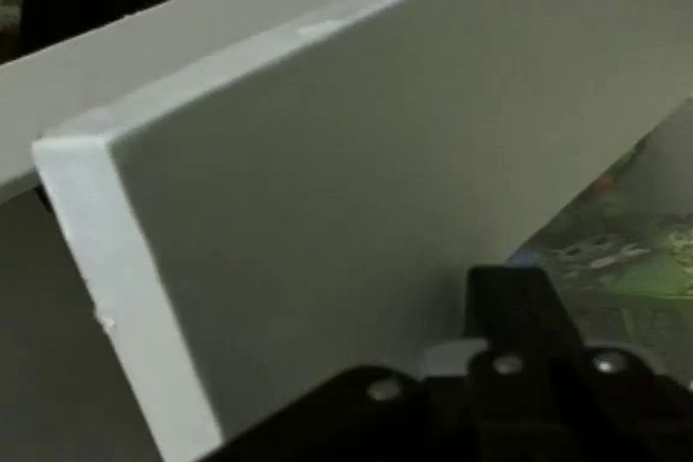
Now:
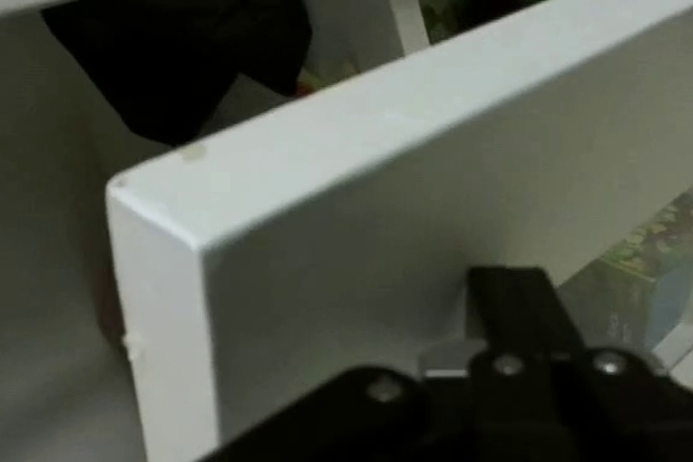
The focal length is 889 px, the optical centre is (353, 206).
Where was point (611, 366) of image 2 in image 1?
on the gripper
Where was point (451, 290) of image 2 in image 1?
moved
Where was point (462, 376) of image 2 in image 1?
on the gripper
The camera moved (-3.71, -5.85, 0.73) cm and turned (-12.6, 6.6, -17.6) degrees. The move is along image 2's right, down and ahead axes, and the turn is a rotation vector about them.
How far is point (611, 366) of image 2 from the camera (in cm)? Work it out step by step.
Same point in image 1: it moves with the camera, so can't triangulate
Depth ≈ 12.8 cm
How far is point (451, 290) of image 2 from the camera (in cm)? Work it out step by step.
Same point in image 1: it moved, so can't triangulate
Depth ≈ 17.0 cm
